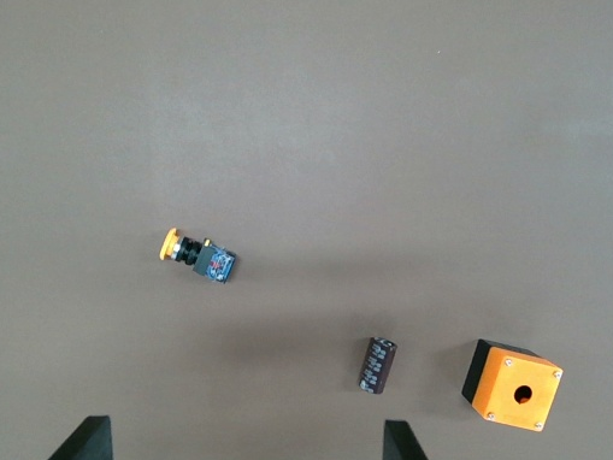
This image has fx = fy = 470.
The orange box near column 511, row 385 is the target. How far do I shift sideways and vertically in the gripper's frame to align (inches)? Right: 10.5 inches, down: 4.6 inches.
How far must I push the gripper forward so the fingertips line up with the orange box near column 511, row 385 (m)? 0.335 metres.
